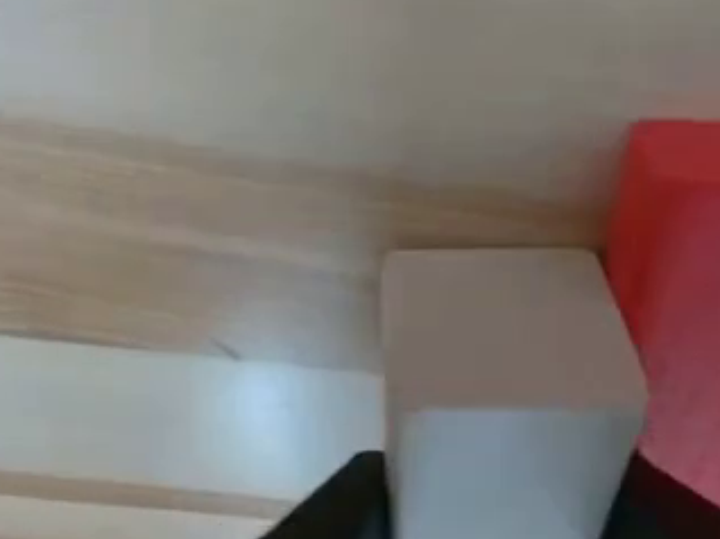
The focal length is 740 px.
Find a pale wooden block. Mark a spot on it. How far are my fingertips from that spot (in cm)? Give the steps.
Where the fingertips would meet: at (483, 484), depth ≈ 10.9 cm
Pale wooden block: at (510, 365), depth ≈ 8.4 cm
Forward = object depth − fingertip depth = 8.4 − 10.9 = -2.5 cm
Right of the fingertips ≈ 0.1 cm
Down from the fingertips ≈ -1.8 cm
Straight-line distance = √(forward² + right² + down²) = √((-2.5)² + 0.1² + (-1.8)²) = 3.1 cm
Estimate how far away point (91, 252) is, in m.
0.102
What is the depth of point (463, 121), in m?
0.090
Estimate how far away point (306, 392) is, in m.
0.121
